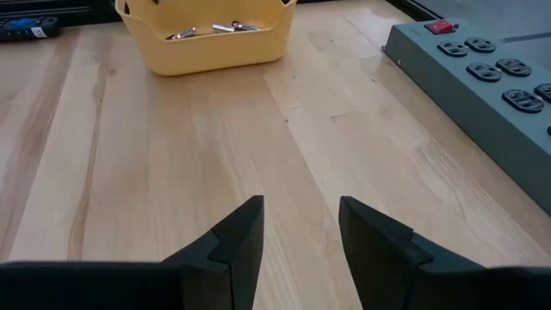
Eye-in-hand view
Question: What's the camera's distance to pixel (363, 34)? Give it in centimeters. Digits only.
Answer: 43.4

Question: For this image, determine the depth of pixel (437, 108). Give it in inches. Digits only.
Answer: 12.4

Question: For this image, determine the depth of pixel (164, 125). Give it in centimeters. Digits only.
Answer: 28.5

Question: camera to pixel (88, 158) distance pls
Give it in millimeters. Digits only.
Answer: 254

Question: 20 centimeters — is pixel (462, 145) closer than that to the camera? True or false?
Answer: false

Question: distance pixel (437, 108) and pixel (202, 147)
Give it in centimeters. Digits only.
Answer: 26.3

